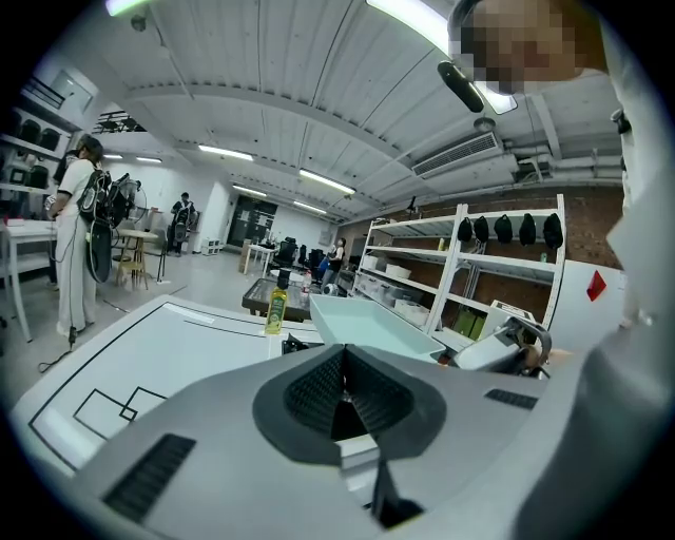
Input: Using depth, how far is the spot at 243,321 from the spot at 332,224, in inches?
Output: 210.6 inches
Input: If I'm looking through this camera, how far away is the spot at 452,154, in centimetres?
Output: 147.8 centimetres
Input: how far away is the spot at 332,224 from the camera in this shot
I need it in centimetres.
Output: 552.3 centimetres
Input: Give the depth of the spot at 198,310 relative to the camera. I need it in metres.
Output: 0.411 metres
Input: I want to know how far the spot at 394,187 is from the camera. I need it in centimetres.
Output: 320.8 centimetres
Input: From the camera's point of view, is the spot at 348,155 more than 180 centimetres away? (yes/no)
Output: Yes
